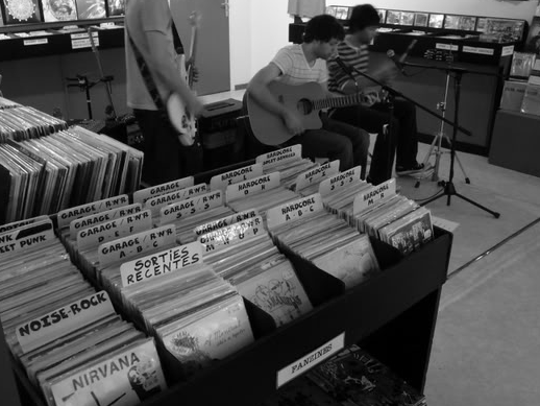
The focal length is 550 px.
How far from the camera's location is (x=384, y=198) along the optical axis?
137 cm

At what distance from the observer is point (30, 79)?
5.41 metres

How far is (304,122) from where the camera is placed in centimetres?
337

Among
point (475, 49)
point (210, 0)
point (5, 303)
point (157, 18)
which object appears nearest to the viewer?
point (5, 303)

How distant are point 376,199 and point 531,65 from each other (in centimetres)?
374

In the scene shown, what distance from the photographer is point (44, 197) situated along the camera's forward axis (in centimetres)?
135

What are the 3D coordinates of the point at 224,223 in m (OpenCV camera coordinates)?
(-0.10, 0.04, 1.19)

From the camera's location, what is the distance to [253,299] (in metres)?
1.09

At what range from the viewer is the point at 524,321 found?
103 inches

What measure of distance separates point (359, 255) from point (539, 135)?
3703 mm

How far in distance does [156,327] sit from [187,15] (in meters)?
6.47

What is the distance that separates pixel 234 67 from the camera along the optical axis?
765 cm

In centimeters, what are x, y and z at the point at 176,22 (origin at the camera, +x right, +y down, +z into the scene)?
(-116, -224, 679)

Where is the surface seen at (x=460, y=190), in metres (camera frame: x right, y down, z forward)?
(1.43, -0.09, 4.14)

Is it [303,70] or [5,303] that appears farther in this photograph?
[303,70]

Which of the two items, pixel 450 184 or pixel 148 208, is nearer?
pixel 148 208

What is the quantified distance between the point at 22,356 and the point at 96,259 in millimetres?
255

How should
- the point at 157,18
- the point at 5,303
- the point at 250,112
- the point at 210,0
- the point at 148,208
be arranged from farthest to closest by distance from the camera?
the point at 210,0 → the point at 250,112 → the point at 157,18 → the point at 148,208 → the point at 5,303

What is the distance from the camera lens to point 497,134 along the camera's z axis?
4.58m

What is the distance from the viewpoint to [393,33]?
500 cm

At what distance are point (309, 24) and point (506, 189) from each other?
2077 millimetres

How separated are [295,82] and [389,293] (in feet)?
7.52
